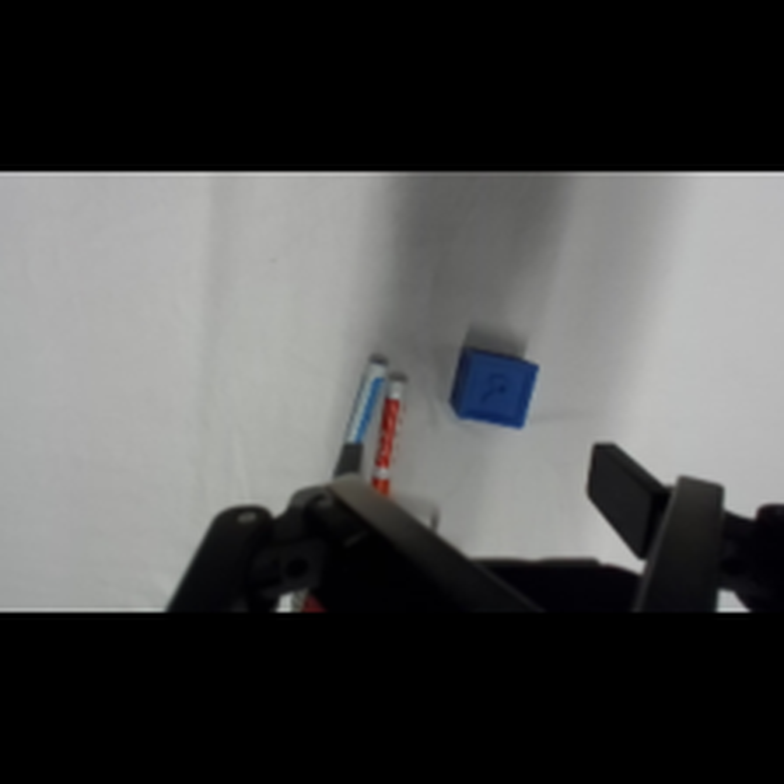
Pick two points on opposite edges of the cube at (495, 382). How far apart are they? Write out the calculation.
Actual span ≈ 5.3 cm
Opposite edges: (486, 420), (502, 355)
Span in the image = √((502 - 486)² + (420 - 355)²) = 67 px
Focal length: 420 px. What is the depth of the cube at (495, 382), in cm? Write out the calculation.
Depth = focal length · actual span / span in the image = 420 · 5.3 / 67 = 33.2 cm
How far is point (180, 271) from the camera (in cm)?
37.1
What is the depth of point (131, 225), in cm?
36.4
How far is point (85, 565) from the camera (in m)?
0.425
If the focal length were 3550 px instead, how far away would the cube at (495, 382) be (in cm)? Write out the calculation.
Depth = focal length · actual span / span in the image = 3550 · 5.3 / 67 = 280.8 cm
